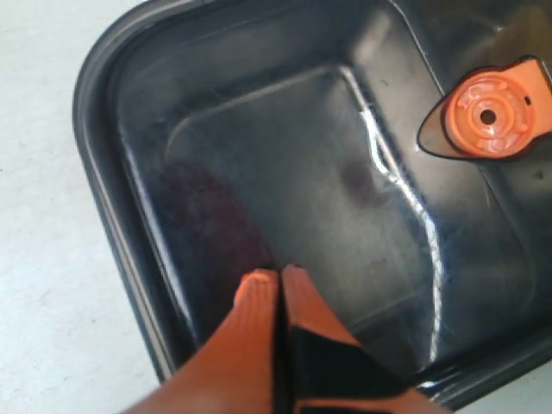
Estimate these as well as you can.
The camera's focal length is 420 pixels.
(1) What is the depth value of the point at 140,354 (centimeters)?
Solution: 16.6
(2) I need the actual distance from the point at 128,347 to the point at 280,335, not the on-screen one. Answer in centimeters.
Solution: 9.2
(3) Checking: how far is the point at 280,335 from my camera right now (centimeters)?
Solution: 10.0
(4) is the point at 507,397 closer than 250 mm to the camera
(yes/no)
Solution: yes
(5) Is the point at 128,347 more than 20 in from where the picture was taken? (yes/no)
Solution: no
